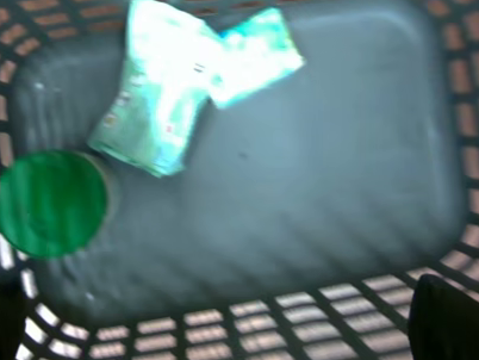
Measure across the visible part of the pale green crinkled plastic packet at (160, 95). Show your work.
Physical size: about 11.5 cm
Edge pixels: (139, 165), (185, 14)
Size in the image = sqrt((185 - 139)^2 + (165 - 14)^2) = 158 px
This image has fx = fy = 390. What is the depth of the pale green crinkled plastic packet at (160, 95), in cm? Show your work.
Depth = focal length * physical size / size in the image = 390 * 11.5 / 158 = 28.4 cm
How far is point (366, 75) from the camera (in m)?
0.329
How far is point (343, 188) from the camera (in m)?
0.328
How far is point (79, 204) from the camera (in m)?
0.234
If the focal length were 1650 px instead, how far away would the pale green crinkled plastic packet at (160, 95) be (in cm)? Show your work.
Depth = focal length * physical size / size in the image = 1650 * 11.5 / 158 = 120.1 cm
